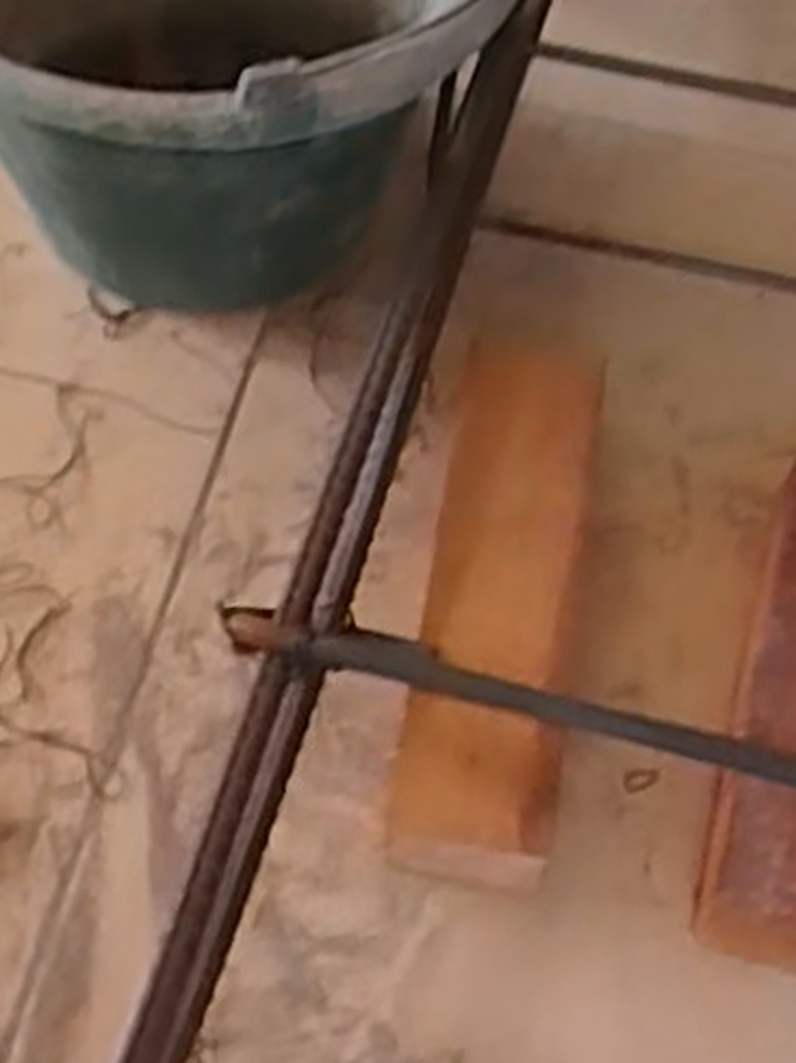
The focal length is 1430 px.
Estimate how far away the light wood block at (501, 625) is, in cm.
56.2
